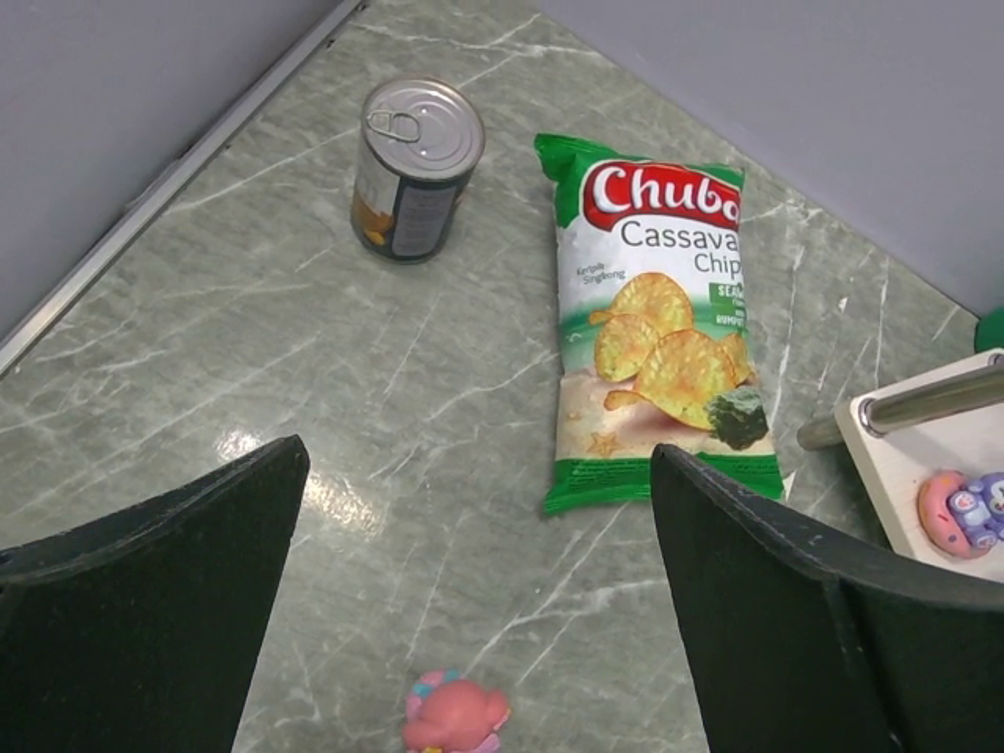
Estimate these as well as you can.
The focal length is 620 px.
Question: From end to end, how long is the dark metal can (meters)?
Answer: 0.122 m.

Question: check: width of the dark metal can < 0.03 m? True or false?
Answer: False.

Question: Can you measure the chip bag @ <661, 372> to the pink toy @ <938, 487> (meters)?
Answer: 0.224 m.

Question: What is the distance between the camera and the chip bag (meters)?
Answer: 0.400 m.

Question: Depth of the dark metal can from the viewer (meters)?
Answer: 0.367 m.

